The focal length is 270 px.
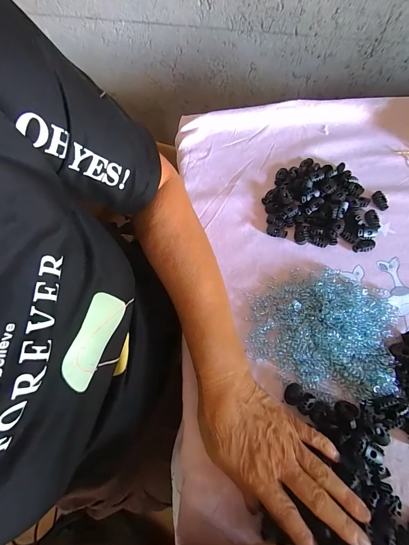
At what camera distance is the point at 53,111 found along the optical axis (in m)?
0.173

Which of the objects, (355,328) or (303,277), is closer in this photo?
(355,328)

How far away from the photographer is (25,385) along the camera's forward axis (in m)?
0.170

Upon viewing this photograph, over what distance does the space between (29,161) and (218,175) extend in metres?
0.293

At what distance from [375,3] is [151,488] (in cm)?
97.3

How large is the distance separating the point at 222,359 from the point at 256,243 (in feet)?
0.580

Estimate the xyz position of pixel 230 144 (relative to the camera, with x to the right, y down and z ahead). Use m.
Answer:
(0.042, -0.205, 0.441)

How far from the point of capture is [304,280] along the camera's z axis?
1.153 ft

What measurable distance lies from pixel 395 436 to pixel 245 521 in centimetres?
17.7

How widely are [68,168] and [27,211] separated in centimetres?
5.0

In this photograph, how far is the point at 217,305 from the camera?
0.907 ft

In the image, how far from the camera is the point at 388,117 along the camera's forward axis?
0.457m

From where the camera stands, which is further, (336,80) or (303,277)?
(336,80)

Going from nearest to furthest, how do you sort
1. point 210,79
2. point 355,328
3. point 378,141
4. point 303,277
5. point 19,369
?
1. point 19,369
2. point 355,328
3. point 303,277
4. point 378,141
5. point 210,79

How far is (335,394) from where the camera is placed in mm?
303

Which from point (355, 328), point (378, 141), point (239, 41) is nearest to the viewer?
point (355, 328)

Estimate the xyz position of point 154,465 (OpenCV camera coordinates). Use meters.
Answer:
(-0.067, 0.258, 0.365)

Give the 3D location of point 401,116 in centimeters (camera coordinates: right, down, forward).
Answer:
(33.0, -26.1, 45.9)

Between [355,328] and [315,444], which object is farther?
[355,328]

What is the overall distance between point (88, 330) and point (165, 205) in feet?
0.457

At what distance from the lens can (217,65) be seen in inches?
28.04

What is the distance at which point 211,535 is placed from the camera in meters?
0.257

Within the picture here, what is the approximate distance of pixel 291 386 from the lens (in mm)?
302
